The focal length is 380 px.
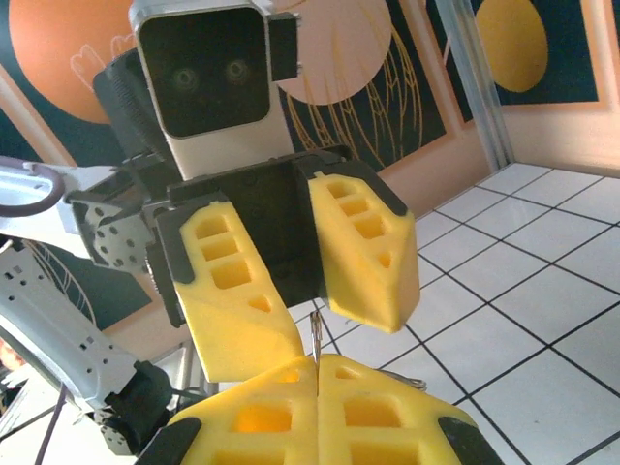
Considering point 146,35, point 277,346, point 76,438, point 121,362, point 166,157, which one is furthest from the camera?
point 76,438

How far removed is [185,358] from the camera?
741 millimetres

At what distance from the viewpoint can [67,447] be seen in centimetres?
67.0

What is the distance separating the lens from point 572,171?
66.0 centimetres

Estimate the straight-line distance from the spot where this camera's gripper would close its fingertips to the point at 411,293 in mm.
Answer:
41

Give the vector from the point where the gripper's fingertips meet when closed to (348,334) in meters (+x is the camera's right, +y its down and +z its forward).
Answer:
(0.056, 0.113, 0.481)

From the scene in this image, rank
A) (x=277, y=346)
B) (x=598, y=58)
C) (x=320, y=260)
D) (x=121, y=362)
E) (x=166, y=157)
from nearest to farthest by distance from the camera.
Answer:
(x=277, y=346)
(x=320, y=260)
(x=166, y=157)
(x=121, y=362)
(x=598, y=58)

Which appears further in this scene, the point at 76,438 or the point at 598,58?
the point at 76,438

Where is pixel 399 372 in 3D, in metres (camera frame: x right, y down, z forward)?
(0.110, 0.166, 0.466)

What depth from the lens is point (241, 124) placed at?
0.157 m

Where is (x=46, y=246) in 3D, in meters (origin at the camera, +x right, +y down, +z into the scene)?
(-0.484, 0.018, 0.698)

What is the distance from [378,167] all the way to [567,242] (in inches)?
14.87

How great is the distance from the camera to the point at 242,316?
0.099m

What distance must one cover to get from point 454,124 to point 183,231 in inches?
31.26

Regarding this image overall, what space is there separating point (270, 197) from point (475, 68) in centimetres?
75.2

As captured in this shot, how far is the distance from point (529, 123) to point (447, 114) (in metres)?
0.155

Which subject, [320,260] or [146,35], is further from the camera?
[320,260]

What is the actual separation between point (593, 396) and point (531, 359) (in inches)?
2.49

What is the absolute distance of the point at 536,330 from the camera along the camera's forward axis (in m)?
0.422

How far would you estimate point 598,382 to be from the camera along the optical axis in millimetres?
346

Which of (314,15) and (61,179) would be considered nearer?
(61,179)

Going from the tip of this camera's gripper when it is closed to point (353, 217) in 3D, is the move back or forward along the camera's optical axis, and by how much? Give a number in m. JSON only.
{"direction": "forward", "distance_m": 0.036}

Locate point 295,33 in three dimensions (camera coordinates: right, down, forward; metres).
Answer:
(-0.005, -0.078, 0.145)

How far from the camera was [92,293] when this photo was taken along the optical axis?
2.420 feet

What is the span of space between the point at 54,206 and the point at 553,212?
64.0 cm

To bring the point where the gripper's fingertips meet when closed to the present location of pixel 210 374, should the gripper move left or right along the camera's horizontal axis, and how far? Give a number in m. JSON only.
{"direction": "left", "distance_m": 0.031}

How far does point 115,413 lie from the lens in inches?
16.92
